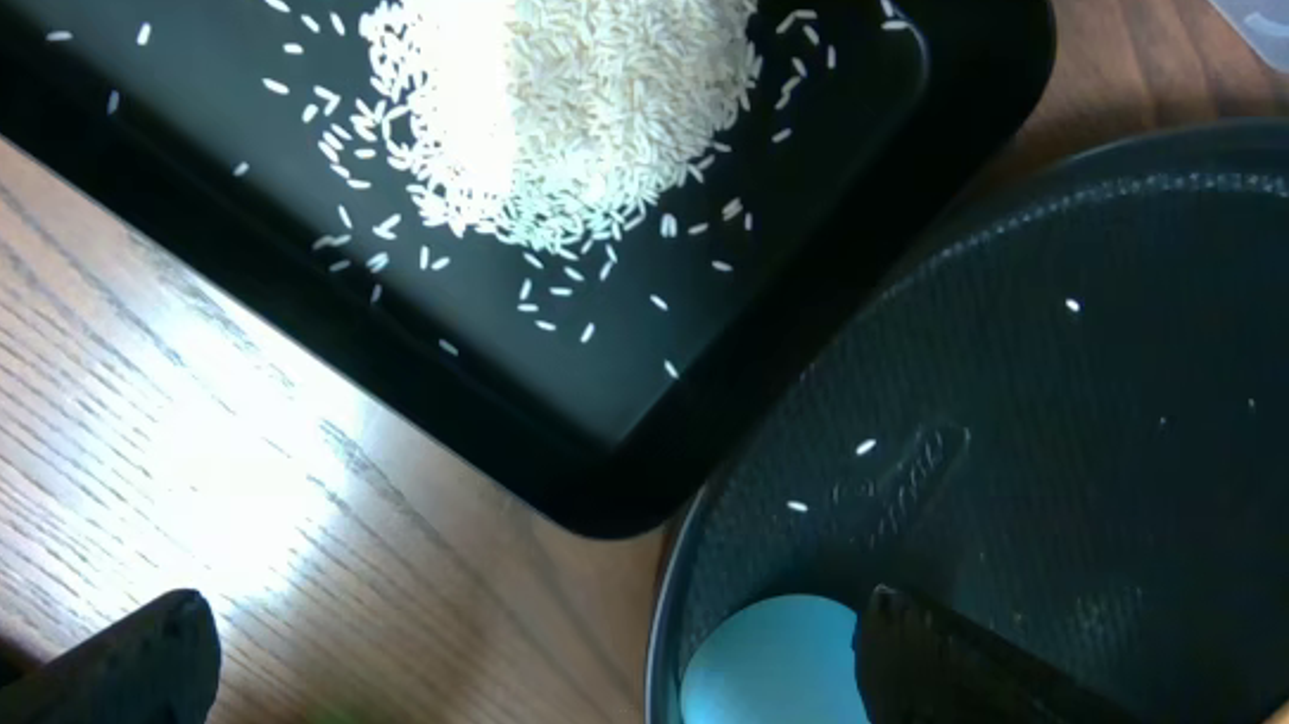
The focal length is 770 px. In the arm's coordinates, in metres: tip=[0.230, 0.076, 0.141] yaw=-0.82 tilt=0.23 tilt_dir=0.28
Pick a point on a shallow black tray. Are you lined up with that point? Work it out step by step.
Shallow black tray: at (599, 437)
Going straight down, the gripper lands at: (483, 343)
Gap right in the image ≈ 0.037 m
Gap up in the image ≈ -0.032 m
Image right, in the arm's axes = (cos(yaw), sin(yaw)) = (cos(-0.82), sin(-0.82)) = (0.682, -0.731)
Image up, in the arm's axes = (-sin(yaw), cos(yaw)) = (0.731, 0.682)
Move = gap right × image right + gap up × image up = 0.037 × (0.682, -0.731) + (-0.032) × (0.731, 0.682) = (0.002, -0.049) m
New position = tip + move = (0.230, 0.076) + (0.002, -0.049) = (0.232, 0.027) m
Distance to move = √(0.002² + (-0.049)²) = 0.049 m
Lined up (within 0.02 m)? 0.049 ≥ 0.02, so no
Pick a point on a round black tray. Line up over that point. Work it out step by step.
Round black tray: at (1059, 376)
Going straight down, the gripper lands at: (483, 343)
Gap right in the image ≈ 0.195 m
Gap up in the image ≈ -0.012 m
Image right, in the arm's axes = (cos(yaw), sin(yaw)) = (cos(-0.82), sin(-0.82)) = (0.682, -0.731)
Image up, in the arm's axes = (-sin(yaw), cos(yaw)) = (0.731, 0.682)
Move = gap right × image right + gap up × image up = 0.195 × (0.682, -0.731) + (-0.012) × (0.731, 0.682) = (0.124, -0.151) m
New position = tip + move = (0.230, 0.076) + (0.124, -0.151) = (0.354, -0.075) m
Distance to move = √(0.124² + (-0.151)²) = 0.195 m
Lined up already (within 0.02 m)? 0.195 ≥ 0.02, so no
